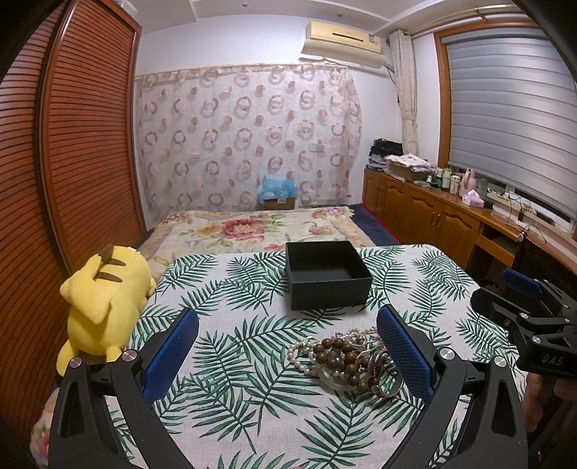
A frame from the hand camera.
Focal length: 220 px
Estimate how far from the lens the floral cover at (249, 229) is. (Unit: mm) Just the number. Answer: 1318
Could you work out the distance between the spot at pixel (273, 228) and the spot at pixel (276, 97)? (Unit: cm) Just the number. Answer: 142.3
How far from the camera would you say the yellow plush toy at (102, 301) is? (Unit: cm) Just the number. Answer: 40.2
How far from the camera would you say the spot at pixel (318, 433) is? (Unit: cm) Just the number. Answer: 16.7
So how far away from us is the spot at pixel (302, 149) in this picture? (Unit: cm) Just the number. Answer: 209.5
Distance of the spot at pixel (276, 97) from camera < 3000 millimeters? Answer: Yes
